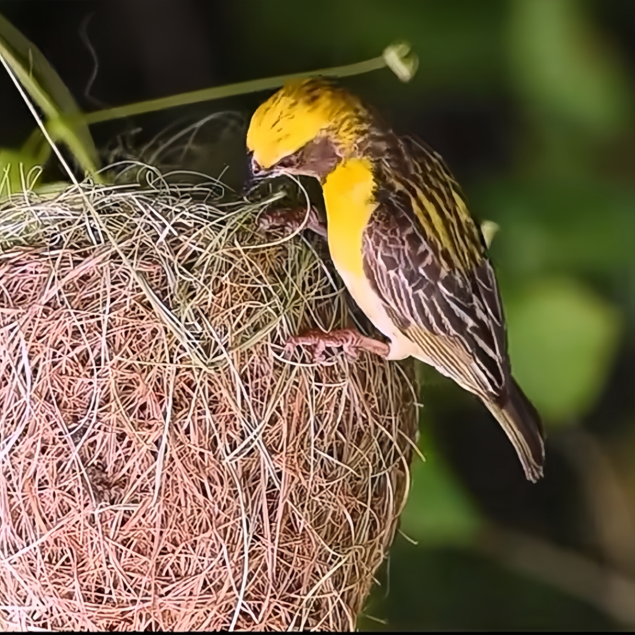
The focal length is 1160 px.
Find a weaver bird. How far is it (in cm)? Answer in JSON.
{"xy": [399, 248], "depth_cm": 31.5}
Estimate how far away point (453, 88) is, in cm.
43.6
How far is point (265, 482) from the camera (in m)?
0.319
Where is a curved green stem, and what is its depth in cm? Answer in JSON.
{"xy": [227, 91], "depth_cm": 36.2}
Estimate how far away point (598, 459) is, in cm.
48.3
